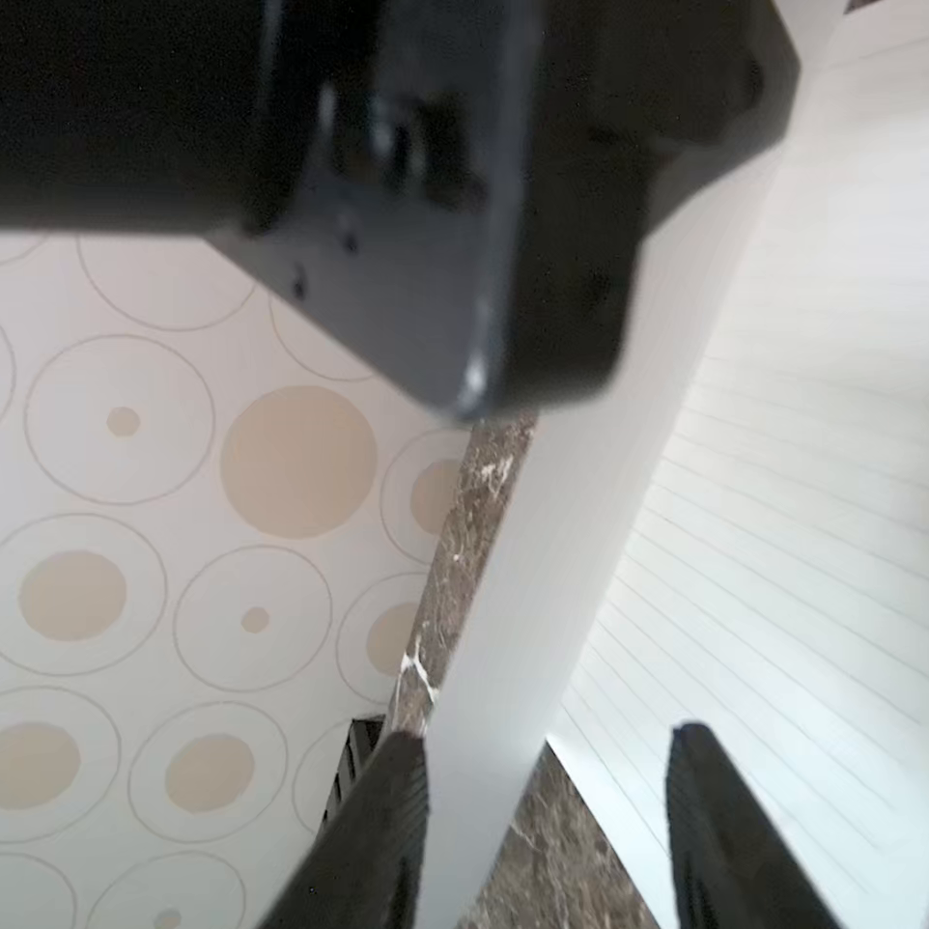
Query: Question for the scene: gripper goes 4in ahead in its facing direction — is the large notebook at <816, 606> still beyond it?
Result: nope
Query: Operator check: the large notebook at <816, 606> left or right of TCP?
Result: right
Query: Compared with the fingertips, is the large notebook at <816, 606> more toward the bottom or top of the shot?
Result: top
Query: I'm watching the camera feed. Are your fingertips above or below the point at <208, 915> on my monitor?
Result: above
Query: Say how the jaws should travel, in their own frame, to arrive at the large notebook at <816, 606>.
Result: right: 2.7in; down: 1.3in; forward: 2.5in
